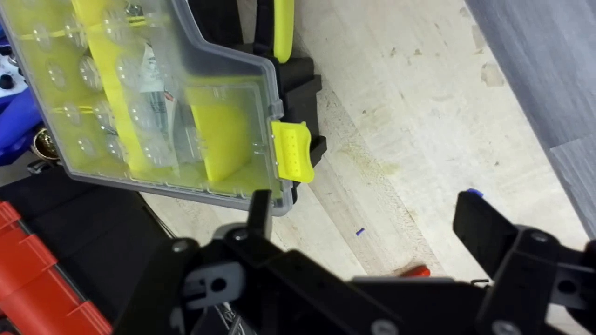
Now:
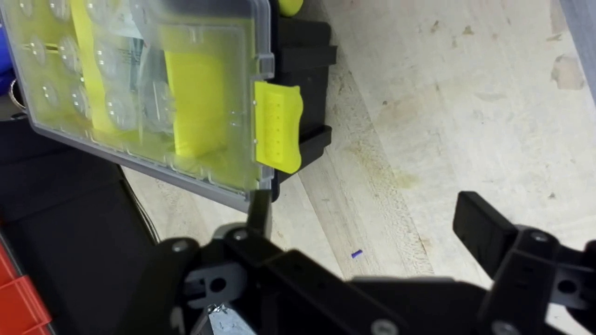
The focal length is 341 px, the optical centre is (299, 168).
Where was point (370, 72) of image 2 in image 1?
[349, 90]
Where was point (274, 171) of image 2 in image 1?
[293, 182]
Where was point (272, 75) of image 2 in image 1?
[282, 114]
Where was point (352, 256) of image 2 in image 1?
[356, 234]
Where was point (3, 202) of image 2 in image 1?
[57, 243]
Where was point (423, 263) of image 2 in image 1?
[412, 229]
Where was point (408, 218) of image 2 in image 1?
[396, 197]
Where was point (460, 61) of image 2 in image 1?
[415, 75]
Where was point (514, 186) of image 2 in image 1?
[470, 160]
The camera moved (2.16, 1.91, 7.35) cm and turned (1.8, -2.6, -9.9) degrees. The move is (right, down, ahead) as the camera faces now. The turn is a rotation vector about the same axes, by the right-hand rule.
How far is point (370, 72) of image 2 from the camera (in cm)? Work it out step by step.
Same point in image 1: (349, 90)
Lens distortion: small
With the camera's turn undone = (349, 90) rotated by (-1.8, 2.6, 9.9) degrees = (376, 112)
Disparity in y = 112 - 72 = 40 px
Pixels from centre = 112 - 168 = -56 px
Depth = (focal length * move down - pixels from centre * move ahead) / disparity = (341 * 1.91 - (-56) * 7.35) / 40 = (651.31 - (-411.6)) / 40 = 1062.91 / 40 = 26.6 cm
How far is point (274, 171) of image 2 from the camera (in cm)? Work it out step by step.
Same point in image 1: (293, 182)
Lens distortion: small
With the camera's turn undone = (293, 182) rotated by (-1.8, 2.6, 9.9) degrees = (305, 193)
Disparity in x = 305 - 274 = 31 px
Pixels from centre = 305 - 299 = 6 px
Depth = (focal length * move right - pixels from centre * move ahead) / disparity = (341 * 2.16 - 6 * 7.35) / 31 = (736.56 - 44.1) / 31 = 692.46 / 31 = 22.3 cm
